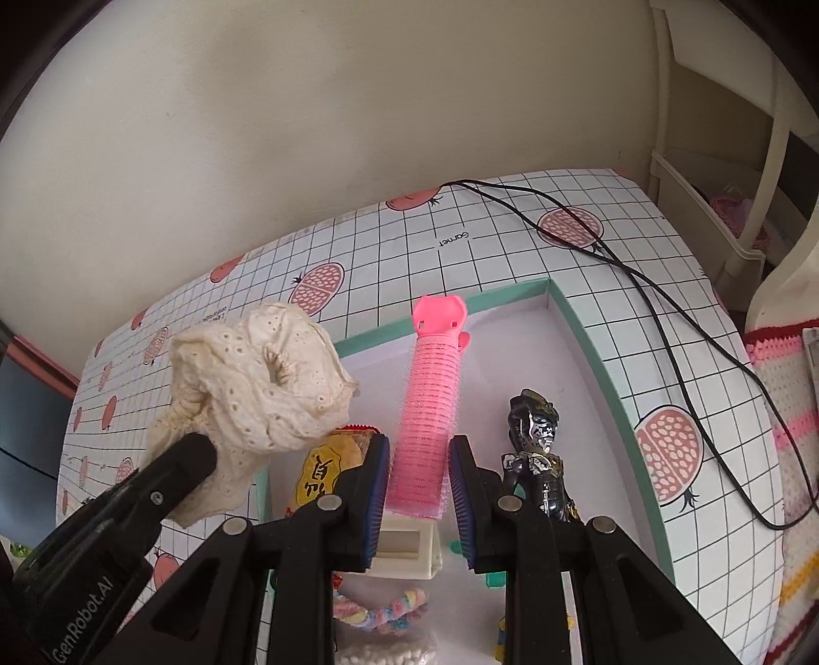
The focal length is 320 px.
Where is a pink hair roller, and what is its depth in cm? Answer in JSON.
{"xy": [439, 317], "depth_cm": 15.7}
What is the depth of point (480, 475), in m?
0.096
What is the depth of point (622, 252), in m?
0.228
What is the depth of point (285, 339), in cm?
12.5
